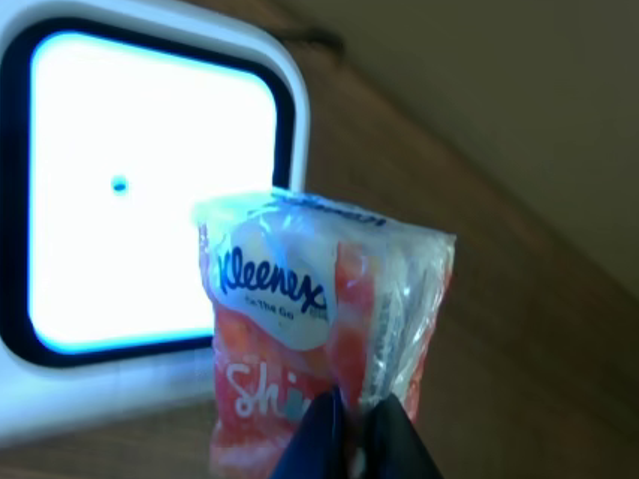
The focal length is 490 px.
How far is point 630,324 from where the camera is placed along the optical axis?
0.459 meters

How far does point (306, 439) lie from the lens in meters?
0.072

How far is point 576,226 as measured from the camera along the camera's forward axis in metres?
0.379

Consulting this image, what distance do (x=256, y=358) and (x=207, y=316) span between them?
4.1 cm

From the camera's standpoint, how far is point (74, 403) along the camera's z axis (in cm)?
12.6

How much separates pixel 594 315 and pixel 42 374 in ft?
1.423

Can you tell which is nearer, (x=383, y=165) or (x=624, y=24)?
(x=624, y=24)

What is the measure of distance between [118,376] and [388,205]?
7.43 inches

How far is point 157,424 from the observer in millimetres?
193

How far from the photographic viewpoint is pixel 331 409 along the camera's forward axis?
0.083m

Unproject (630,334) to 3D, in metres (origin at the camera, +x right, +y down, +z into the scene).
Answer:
(0.308, 0.094, 0.456)

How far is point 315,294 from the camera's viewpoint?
0.093 m

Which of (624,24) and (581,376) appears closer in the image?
(624,24)

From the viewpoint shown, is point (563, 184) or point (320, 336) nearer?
point (320, 336)

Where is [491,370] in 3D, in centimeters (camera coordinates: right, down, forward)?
(11.6, 8.8, 31.9)

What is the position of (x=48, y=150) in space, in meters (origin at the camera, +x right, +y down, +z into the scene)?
(-0.061, -0.020, 0.113)

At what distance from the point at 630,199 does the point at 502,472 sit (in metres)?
0.207

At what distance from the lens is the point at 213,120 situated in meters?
0.134

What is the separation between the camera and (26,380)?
11.9 cm

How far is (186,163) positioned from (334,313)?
0.066 metres

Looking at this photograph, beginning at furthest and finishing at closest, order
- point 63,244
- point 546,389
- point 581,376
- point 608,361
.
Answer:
1. point 608,361
2. point 581,376
3. point 546,389
4. point 63,244

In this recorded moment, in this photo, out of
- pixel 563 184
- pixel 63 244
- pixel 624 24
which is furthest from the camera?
pixel 563 184

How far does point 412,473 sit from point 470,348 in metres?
0.266
